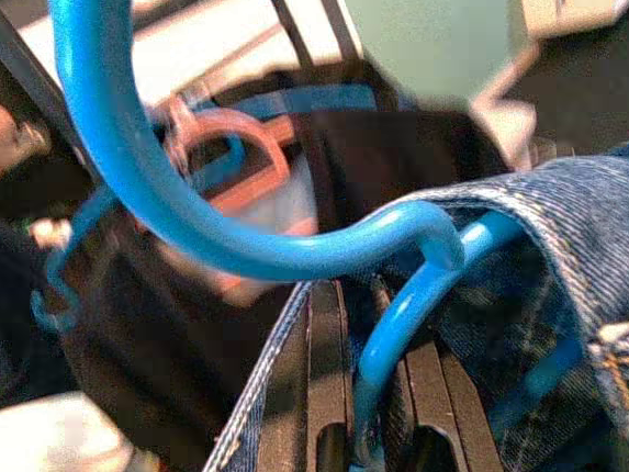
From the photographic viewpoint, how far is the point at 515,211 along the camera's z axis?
7.3 cm

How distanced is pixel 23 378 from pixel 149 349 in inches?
20.92

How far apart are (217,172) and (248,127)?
3.9 cm

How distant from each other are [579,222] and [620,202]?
0.015 meters

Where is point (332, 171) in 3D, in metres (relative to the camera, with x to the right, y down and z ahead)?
(0.011, -0.042, 0.290)

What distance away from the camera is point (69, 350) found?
0.322 metres

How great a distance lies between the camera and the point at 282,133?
28.9 cm

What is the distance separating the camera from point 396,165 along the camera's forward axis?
299 millimetres

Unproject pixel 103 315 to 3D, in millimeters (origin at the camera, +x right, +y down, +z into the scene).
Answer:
(-148, 56, 311)

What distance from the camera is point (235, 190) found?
1.004 feet

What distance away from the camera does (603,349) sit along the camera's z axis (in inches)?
2.83

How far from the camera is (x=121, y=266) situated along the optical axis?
303mm

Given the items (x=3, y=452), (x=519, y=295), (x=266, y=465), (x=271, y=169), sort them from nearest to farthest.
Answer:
(x=266, y=465), (x=519, y=295), (x=271, y=169), (x=3, y=452)

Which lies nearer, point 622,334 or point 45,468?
point 622,334

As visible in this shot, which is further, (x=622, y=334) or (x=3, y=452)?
(x=3, y=452)

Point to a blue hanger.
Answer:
(235, 236)

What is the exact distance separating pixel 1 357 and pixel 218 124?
649 mm

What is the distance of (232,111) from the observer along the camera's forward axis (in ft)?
0.958
